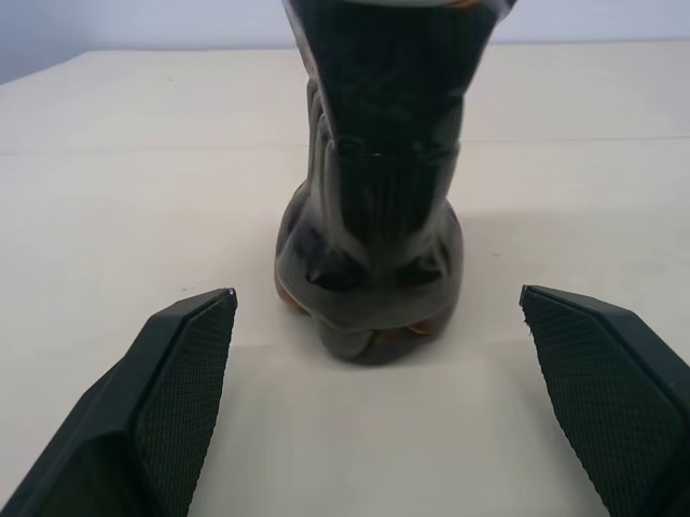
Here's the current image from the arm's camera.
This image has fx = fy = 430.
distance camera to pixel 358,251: 8.6 centimetres.
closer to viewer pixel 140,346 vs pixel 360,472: Pixel 140,346.
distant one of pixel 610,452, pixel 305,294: Pixel 305,294.
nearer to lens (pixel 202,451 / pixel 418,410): Pixel 202,451.
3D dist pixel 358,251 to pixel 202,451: 4.8 centimetres.
